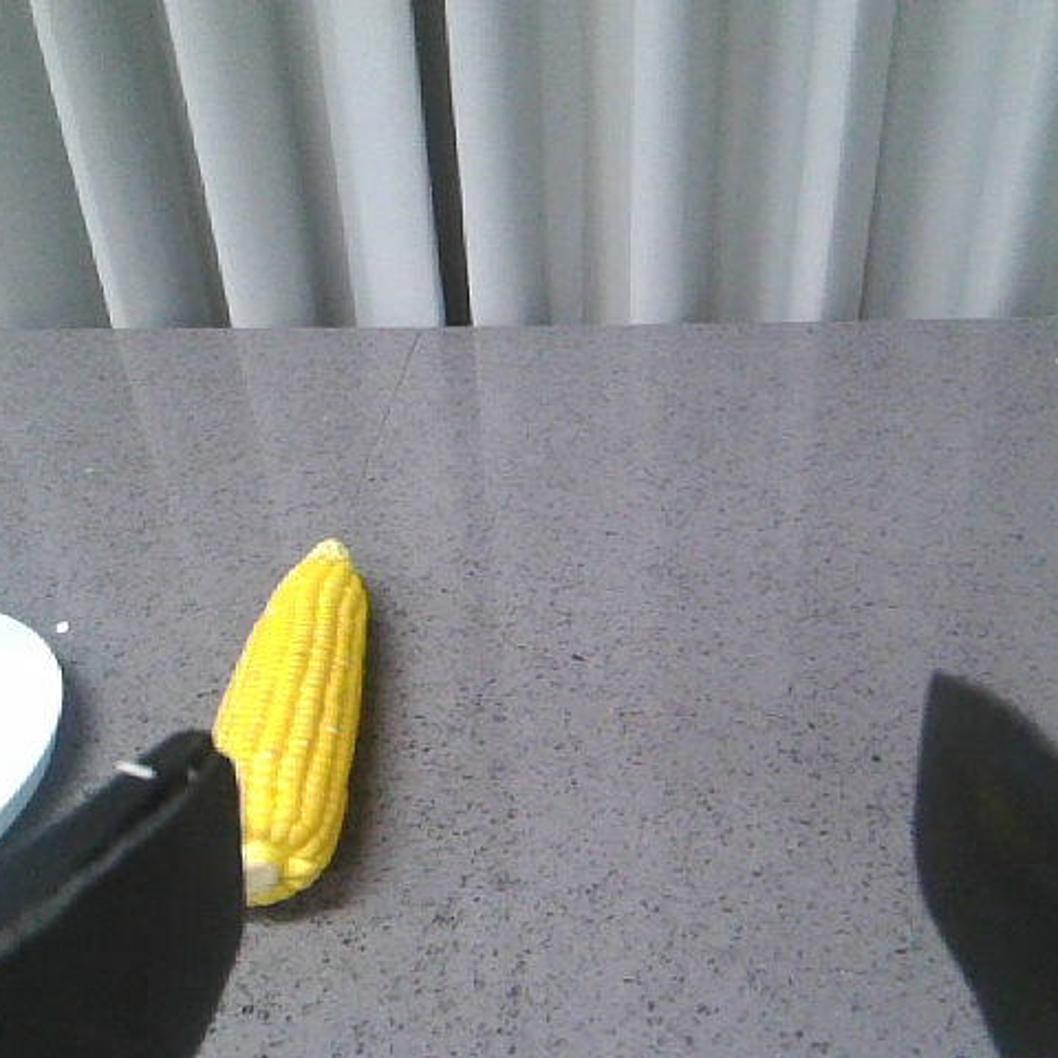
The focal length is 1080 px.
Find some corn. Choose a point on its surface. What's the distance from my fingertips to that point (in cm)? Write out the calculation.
Where the fingertips would meet: pixel (591, 801), depth ≈ 11.7 cm
Corn: pixel (289, 715), depth ≈ 37.1 cm
Forward = object depth − fingertip depth = 37.1 − 11.7 = 25.4 cm
Right of the fingertips ≈ -9.6 cm
Down from the fingertips ≈ 4.0 cm
Distance = √(forward² + right² + down²) = √(25.4² + (-9.6)² + 4.0²) = 27.4 cm
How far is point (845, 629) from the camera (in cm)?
47.3
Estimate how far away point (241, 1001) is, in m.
0.331
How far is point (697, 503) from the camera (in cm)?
56.1
